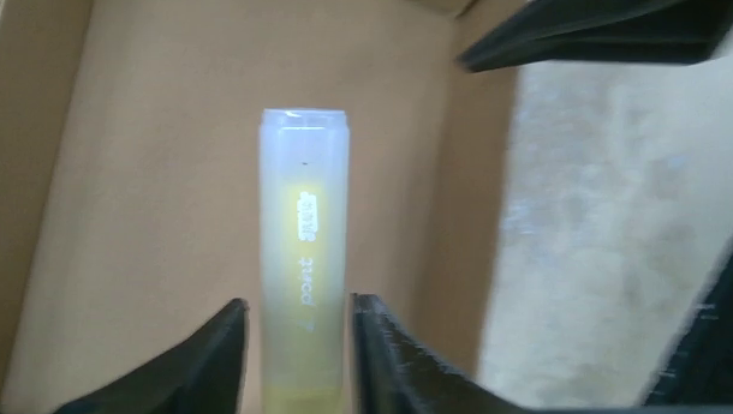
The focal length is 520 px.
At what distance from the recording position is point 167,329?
0.223m

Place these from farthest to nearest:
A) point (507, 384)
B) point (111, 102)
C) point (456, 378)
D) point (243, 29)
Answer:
point (507, 384), point (243, 29), point (111, 102), point (456, 378)

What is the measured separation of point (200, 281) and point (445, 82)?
0.161 m

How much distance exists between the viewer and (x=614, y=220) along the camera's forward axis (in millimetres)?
302

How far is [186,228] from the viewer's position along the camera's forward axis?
9.08 inches

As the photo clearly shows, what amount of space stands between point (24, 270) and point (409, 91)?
0.197m

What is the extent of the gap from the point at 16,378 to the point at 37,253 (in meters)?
0.053

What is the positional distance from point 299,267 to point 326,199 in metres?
0.017

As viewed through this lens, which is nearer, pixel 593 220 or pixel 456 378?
pixel 456 378

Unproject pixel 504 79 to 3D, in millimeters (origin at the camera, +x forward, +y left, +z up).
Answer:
(229, -59, 55)

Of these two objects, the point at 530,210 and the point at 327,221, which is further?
the point at 530,210

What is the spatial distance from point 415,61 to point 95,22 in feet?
0.511

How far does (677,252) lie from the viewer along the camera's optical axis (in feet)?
1.027

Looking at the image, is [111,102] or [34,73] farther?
[111,102]

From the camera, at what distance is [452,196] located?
25.0 cm

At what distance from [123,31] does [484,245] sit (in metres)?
0.189

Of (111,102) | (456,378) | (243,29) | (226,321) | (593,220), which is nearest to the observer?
(456,378)

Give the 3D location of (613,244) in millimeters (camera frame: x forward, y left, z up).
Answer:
(300, -139, -21)

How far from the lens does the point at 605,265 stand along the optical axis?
297 millimetres

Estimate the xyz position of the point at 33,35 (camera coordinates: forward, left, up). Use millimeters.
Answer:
(186, 125, 65)

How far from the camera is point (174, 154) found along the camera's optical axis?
23.3 centimetres

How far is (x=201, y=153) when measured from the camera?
0.236 m

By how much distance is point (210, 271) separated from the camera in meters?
0.232
